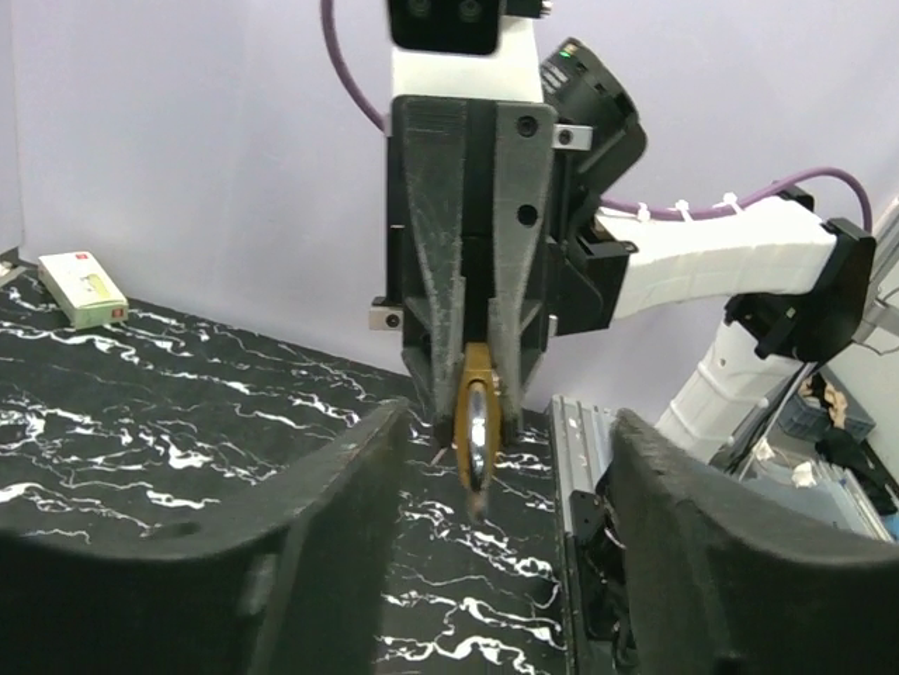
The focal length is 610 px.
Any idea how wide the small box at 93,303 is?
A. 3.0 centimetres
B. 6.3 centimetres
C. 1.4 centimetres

B. 6.3 centimetres

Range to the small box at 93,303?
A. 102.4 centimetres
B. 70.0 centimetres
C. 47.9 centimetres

B. 70.0 centimetres

